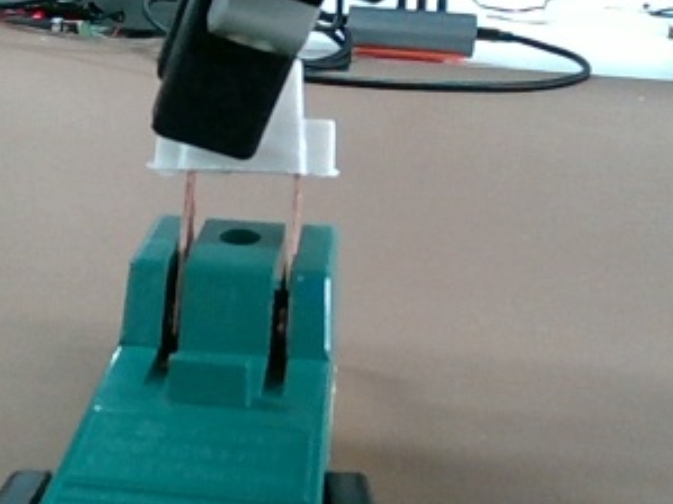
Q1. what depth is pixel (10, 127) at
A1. about 0.408 m

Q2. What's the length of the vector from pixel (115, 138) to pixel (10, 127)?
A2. about 0.054 m

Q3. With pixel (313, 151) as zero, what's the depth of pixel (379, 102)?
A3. about 0.301 m

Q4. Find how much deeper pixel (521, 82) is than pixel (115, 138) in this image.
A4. about 0.143 m

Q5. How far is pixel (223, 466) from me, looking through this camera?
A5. about 0.144 m

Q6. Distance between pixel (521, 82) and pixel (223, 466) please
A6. about 0.447 m

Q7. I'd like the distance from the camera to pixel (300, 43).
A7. about 0.158 m

